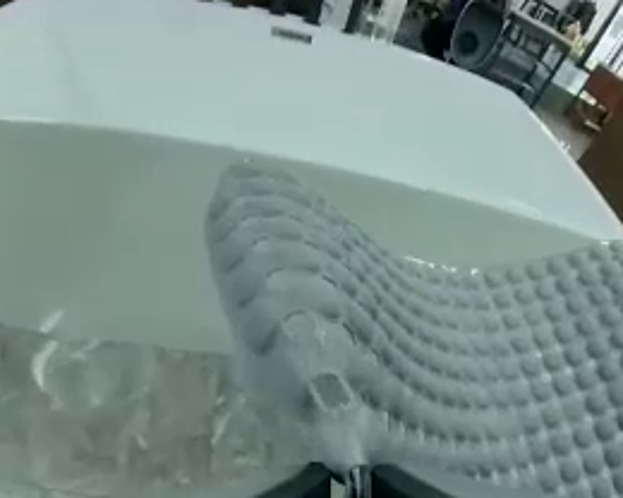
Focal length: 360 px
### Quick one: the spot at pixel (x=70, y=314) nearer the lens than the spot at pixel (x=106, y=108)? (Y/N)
N

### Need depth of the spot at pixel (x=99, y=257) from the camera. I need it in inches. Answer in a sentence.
The camera is separated from the spot at pixel (x=99, y=257) by 24.6 inches.

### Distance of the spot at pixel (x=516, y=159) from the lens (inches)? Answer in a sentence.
The estimated depth of the spot at pixel (x=516, y=159) from the camera is 27.9 inches.

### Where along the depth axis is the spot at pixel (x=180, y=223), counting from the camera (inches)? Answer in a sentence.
From the viewpoint of this photo, the spot at pixel (x=180, y=223) is 22.9 inches away.

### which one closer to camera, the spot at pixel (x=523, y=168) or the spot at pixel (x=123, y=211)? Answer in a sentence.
Between the spot at pixel (x=123, y=211) and the spot at pixel (x=523, y=168), the nearer to the camera turns out to be the spot at pixel (x=123, y=211).

